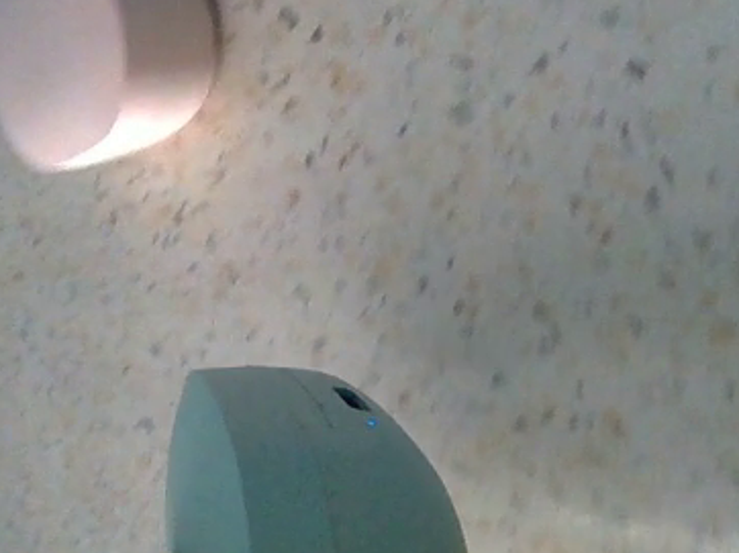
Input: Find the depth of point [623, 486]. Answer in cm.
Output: Depth: 12.1 cm.
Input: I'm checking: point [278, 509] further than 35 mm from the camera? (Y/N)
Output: Y
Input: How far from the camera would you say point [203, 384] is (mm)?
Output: Depth: 89 mm.
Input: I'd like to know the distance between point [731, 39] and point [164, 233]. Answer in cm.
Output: Estimated: 13.0 cm.
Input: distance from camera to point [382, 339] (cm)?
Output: About 14.7 cm from the camera.
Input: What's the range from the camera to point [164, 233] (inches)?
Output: About 7.4 in.
